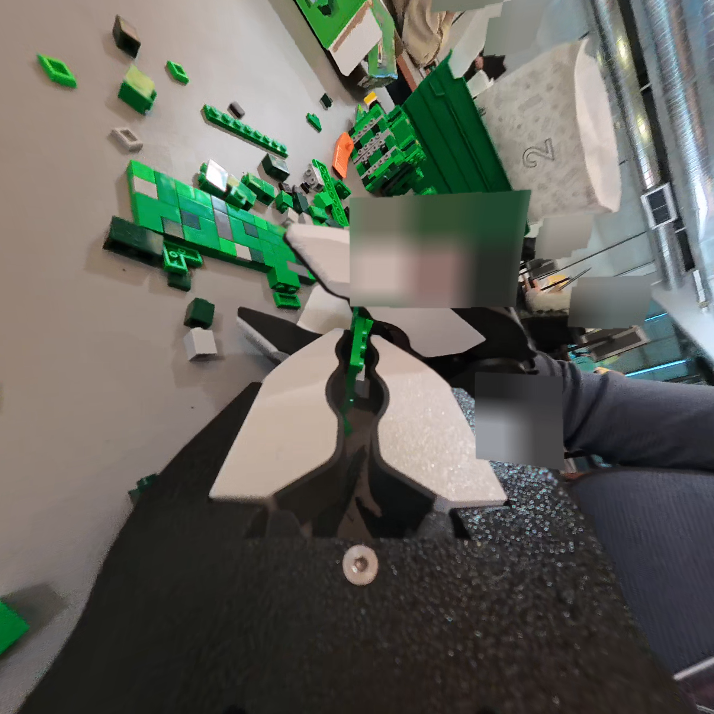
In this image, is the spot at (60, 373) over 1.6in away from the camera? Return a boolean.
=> True
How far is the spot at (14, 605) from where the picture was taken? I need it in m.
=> Close to 0.066m.
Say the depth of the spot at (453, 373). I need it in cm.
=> Maybe 15.5cm.
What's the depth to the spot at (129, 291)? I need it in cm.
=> Roughly 10.8cm from the viewpoint.
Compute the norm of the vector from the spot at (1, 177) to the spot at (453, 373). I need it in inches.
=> Around 7.2in, point to point.
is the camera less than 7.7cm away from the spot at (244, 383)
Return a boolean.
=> False
